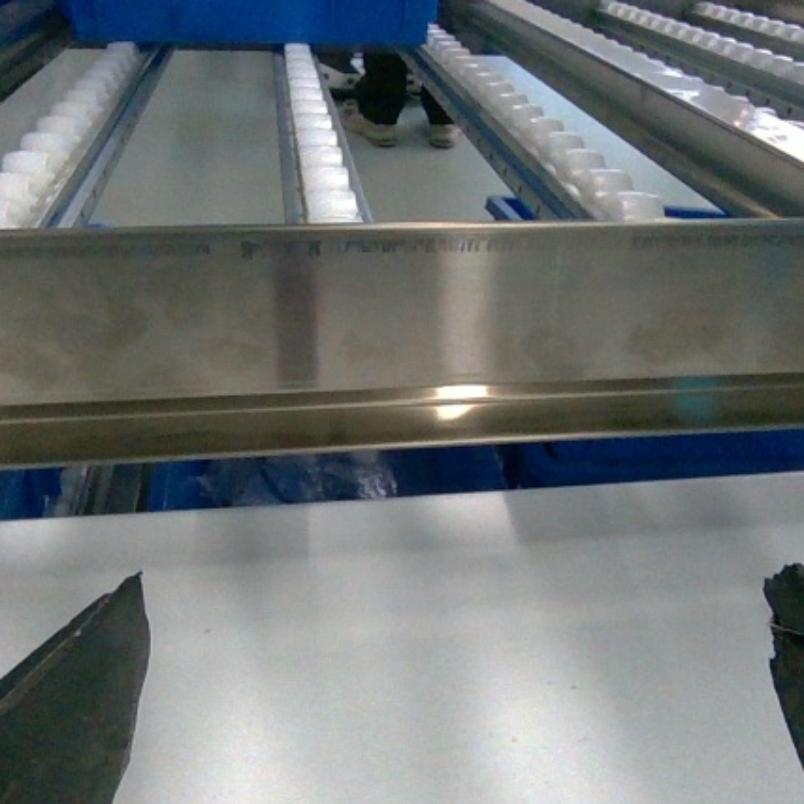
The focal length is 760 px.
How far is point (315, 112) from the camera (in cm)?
48.7
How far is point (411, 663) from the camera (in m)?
0.335
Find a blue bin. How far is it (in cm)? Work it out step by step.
Position in the image: (354, 14)
Opposite edges: (68, 13), (435, 13)
Apparent size = 435 - 68 = 367 px
True size ≈ 32.3 cm
Depth = focal length · true size / apparent size = 760 · 32.3 / 367 = 66.9 cm
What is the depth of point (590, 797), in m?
0.296
